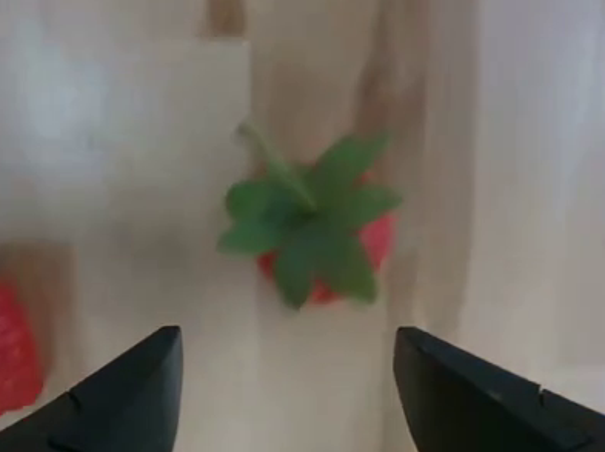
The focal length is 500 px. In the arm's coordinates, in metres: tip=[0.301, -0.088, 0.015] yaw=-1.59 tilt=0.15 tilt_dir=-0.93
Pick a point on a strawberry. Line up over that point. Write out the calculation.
Strawberry: pixel (314, 242)
Where the gripper would land: (284, 309)
Gap right in the image ~ 0.007 m
Gap up in the image ~ 0.019 m
Image right, in the arm's axes = (cos(yaw), sin(yaw)) = (cos(-1.59), sin(-1.59)) = (-0.019, -1.000)
Image up, in the arm's axes = (-sin(yaw), cos(yaw)) = (1.000, -0.019)
Move = gap right * image right + gap up * image up = 0.007 * (-0.019, -1.000) + 0.019 * (1.000, -0.019) = (0.019, -0.007) m
Goal = tip + move = (0.301, -0.088) + (0.019, -0.007) = (0.320, -0.095) m
Length of the move = sqrt(0.019**2 + (-0.007)**2) = 0.02025 m
Lined up before moving (within 0.02 m)? 0.02025 >= 0.02, so no
